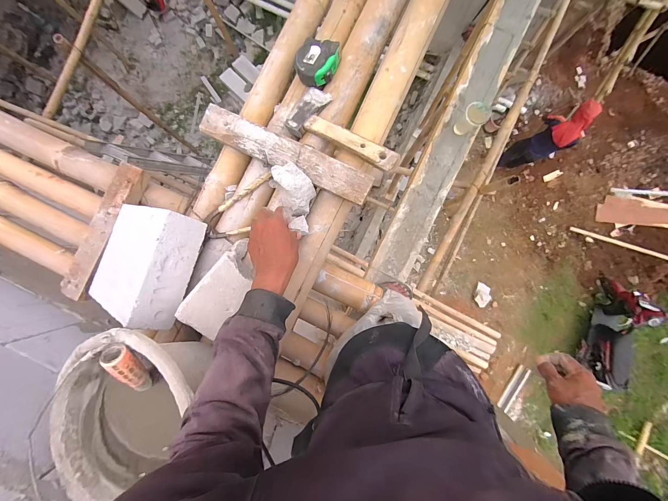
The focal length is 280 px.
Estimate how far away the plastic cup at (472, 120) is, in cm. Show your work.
Edge pixels: (483, 102), (460, 135)
Actual size ≈ 17.2 cm
Size in pixels = √((483 − 460)² + (135 − 102)²) = 40 px
Distance from the camera = focal length × actual size ÷ size in pixels = 280 × 17.2 ÷ 40 = 120.4 cm
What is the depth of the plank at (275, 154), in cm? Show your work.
Edge pixels: (203, 116), (368, 192)
Actual size ≈ 33.9 cm
Size in pixels = √((368 − 203)² + (192 − 116)²) = 182 px
Distance from the camera = focal length × actual size ÷ size in pixels = 280 × 33.9 ÷ 182 = 52.2 cm
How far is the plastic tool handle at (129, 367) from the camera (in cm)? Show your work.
Edge pixels: (105, 347), (149, 387)
Actual size ≈ 8.5 cm
Size in pixels = √((149 − 105)² + (387 − 347)²) = 59 px
Distance from the camera = focal length × actual size ÷ size in pixels = 280 × 8.5 ÷ 59 = 40.3 cm
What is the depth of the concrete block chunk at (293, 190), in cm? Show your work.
Edge pixels: (283, 165), (306, 215)
Actual size ≈ 10.2 cm
Size in pixels = √((306 − 283)² + (215 − 165)²) = 55 px
Distance from the camera = focal length × actual size ÷ size in pixels = 280 × 10.2 ÷ 55 = 51.9 cm
